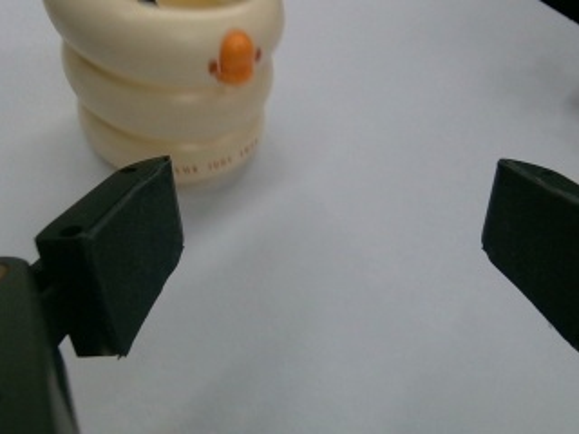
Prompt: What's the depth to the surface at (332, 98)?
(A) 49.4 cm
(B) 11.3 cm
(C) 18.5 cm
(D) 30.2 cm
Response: D

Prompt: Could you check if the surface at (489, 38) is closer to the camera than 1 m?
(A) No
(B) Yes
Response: B

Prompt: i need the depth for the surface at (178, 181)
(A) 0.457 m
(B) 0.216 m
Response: B

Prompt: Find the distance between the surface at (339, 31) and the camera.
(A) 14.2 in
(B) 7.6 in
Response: A

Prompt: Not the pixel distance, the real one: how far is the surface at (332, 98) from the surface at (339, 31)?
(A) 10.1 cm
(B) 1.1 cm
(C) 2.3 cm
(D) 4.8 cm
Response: A

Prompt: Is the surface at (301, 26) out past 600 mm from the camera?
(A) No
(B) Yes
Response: A

